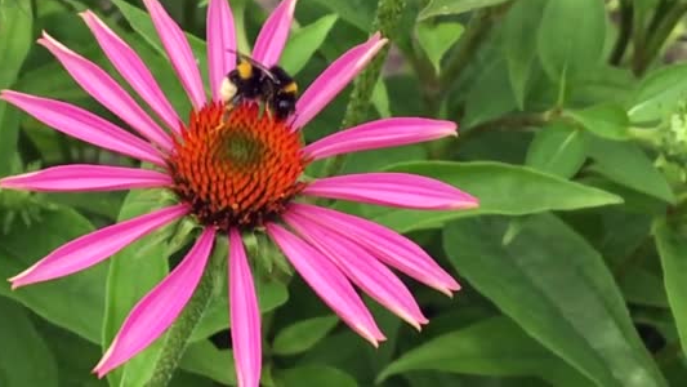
The estimated width of the bumblebee is 0.8 cm.
The span of the spiky orange disc florets from edge to edge is 3.2 cm.
The drooping pink petal seen at [96, 247] appears at a camera distance of 40.4 cm.
The range from the camera to the spiky orange disc florets is 42.4 cm.
